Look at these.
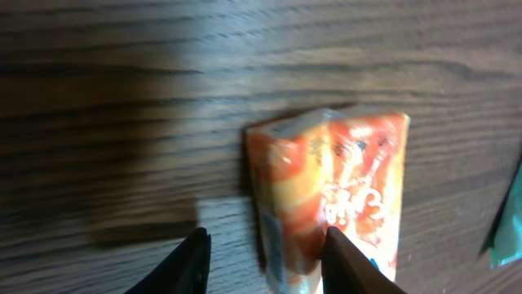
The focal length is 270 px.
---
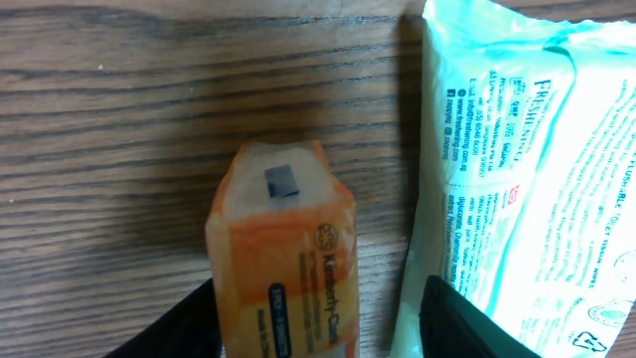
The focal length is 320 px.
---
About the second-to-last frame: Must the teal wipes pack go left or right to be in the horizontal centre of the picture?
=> Left.
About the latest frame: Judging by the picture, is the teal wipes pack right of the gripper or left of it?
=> Right.
